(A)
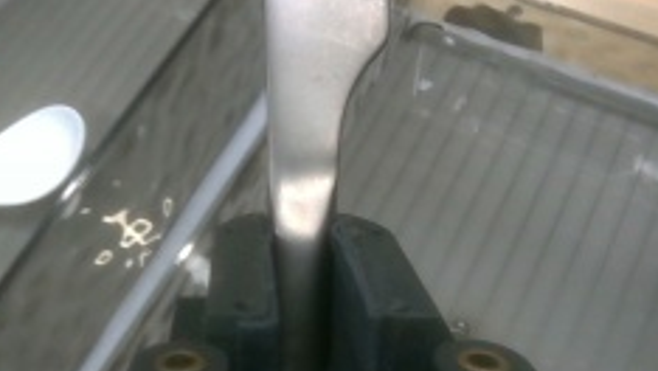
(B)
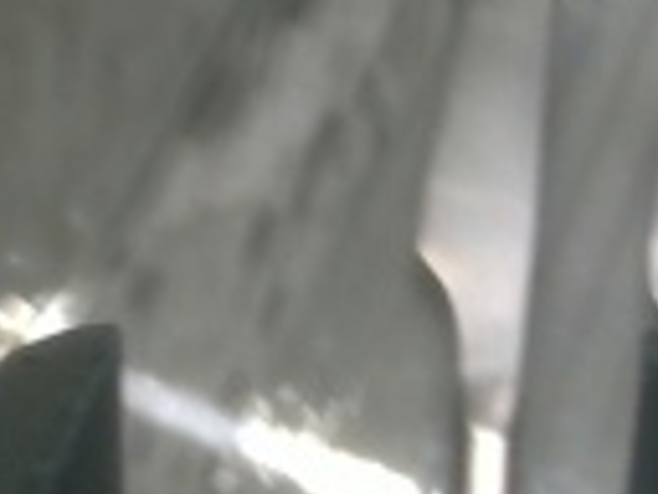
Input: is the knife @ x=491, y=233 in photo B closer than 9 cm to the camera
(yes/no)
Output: No.
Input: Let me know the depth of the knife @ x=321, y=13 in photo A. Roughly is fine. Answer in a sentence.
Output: The range from the camera to the knife @ x=321, y=13 in photo A is 10 cm.
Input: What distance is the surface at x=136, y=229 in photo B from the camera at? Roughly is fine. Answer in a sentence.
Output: The surface at x=136, y=229 in photo B appears at a camera distance of 22 cm.
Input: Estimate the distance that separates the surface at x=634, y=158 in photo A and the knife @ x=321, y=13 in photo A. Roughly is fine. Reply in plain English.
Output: Straight-line distance, the surface at x=634, y=158 in photo A to the knife @ x=321, y=13 in photo A: 20 cm.
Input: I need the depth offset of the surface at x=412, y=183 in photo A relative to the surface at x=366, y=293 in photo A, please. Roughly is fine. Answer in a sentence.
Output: The distance from the camera to the surface at x=412, y=183 in photo A exceeds that to the surface at x=366, y=293 in photo A by 18 cm.
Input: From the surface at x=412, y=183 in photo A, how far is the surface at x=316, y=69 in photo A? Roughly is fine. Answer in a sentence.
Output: The straight-line distance between the surface at x=412, y=183 in photo A and the surface at x=316, y=69 in photo A is 16 cm.
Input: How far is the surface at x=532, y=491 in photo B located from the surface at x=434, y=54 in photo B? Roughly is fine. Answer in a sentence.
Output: The surface at x=434, y=54 in photo B lies at a distance from the surface at x=532, y=491 in photo B of about 9 cm.
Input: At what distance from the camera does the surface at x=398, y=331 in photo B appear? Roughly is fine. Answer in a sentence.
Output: The range from the camera to the surface at x=398, y=331 in photo B is 21 cm.
